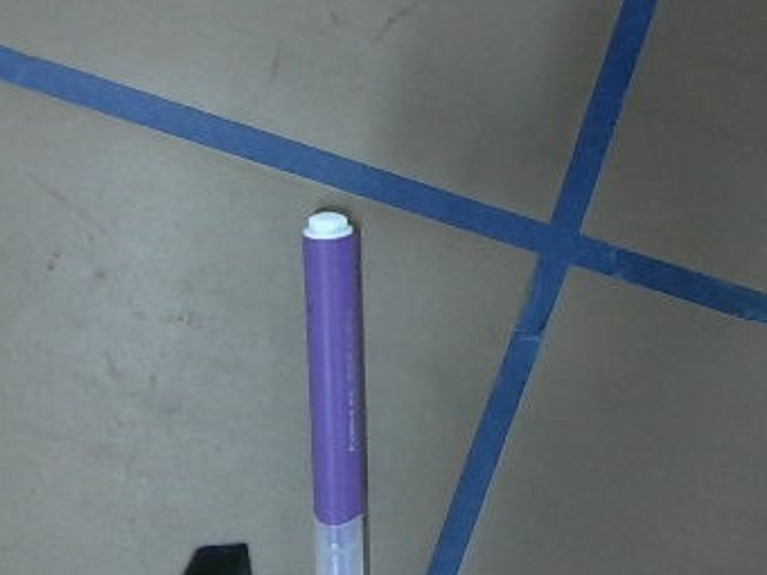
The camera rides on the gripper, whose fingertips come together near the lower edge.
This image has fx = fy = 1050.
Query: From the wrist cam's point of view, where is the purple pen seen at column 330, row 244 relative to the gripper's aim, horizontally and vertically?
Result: Left: 0.060 metres and up: 0.023 metres.
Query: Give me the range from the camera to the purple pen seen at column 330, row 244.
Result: 0.314 metres.
